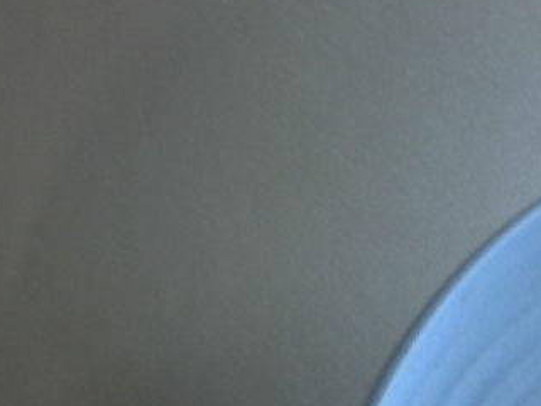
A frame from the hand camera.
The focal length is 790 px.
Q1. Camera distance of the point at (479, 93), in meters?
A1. 0.285 m

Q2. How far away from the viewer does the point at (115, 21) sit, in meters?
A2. 0.228 m

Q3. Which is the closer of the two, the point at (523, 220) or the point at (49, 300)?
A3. the point at (523, 220)

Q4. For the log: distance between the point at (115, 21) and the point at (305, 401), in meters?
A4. 0.128 m

